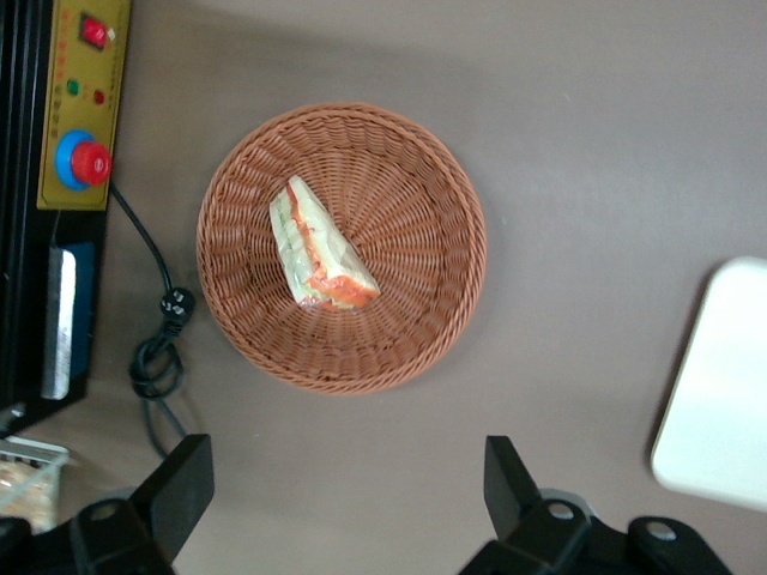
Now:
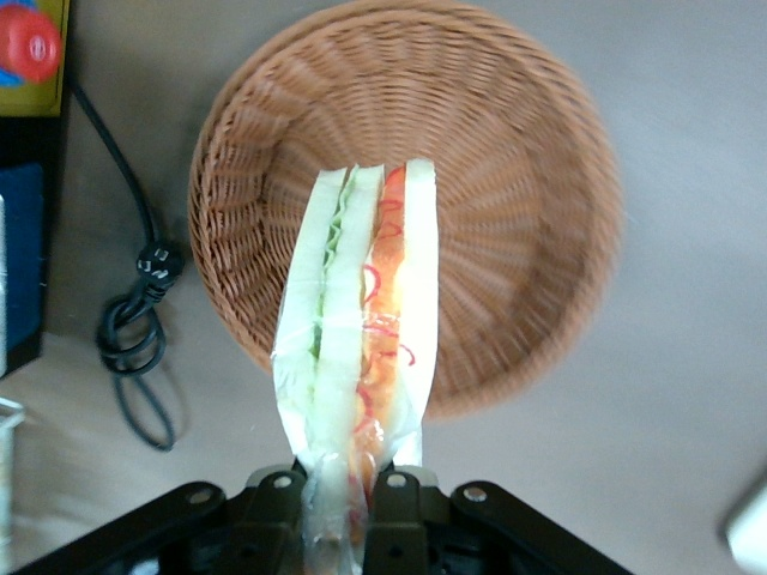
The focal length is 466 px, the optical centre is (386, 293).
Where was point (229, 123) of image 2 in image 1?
[220, 194]
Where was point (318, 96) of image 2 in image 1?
[277, 172]
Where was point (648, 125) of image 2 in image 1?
[497, 158]
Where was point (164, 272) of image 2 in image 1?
[181, 309]
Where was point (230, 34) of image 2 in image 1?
[217, 143]
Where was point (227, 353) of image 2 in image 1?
[231, 373]
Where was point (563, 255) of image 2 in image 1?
[457, 249]
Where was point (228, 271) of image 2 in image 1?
[227, 297]
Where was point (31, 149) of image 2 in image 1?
[88, 232]
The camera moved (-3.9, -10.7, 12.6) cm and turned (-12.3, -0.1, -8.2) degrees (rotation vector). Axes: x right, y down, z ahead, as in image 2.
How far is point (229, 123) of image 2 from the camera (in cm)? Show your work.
In image 1: (220, 194)
Lens distortion: small
Corrected for the turn = (220, 194) rotated by (12.3, 0.1, 8.2) degrees = (232, 58)
Parallax in y = 58 − 123 = -65 px
Pixels from centre = 58 − 293 = -235 px
Depth = (focal length × move down − pixels from centre × move ahead) / parallax = (466 × (-10.7) − (-235) × 12.6) / (-65) = (-4986.2 − (-2961)) / (-65) = -2025.2 / (-65) = 31.2 cm
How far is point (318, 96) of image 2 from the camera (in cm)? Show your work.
In image 1: (277, 172)
Lens distortion: small
Corrected for the turn = (277, 172) rotated by (12.3, 0.1, 8.2) degrees = (296, 41)
Parallax in y = 41 − 96 = -55 px
Pixels from centre = 41 − 293 = -252 px
Depth = (focal length × move down − pixels from centre × move ahead) / parallax = (466 × (-10.7) − (-252) × 12.6) / (-55) = (-4986.2 − (-3175.2)) / (-55) = -1811 / (-55) = 32.9 cm
